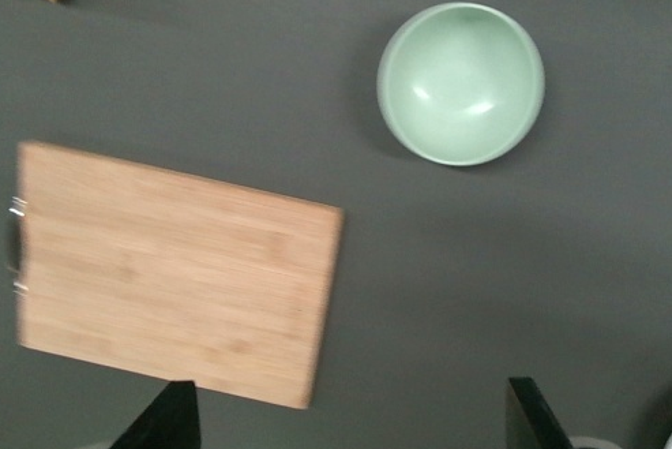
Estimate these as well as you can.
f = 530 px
How long is a straight line from the fingertips to the bowl at pixel (460, 77) (centimetres)? Number only. -> 38.7
